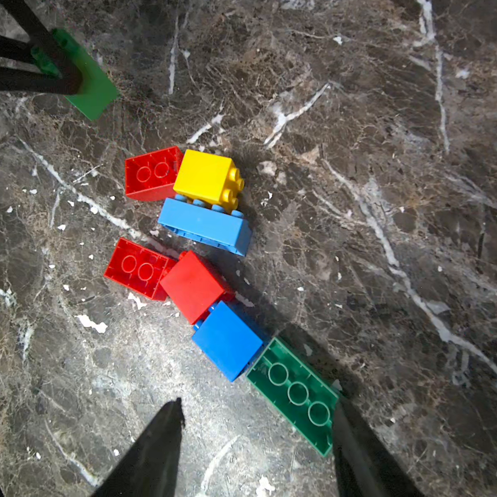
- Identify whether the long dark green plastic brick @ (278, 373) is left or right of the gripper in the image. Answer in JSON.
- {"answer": "right"}
